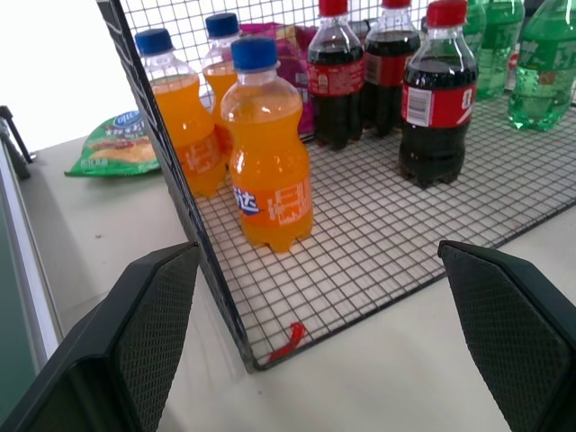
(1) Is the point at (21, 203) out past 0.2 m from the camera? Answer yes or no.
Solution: yes
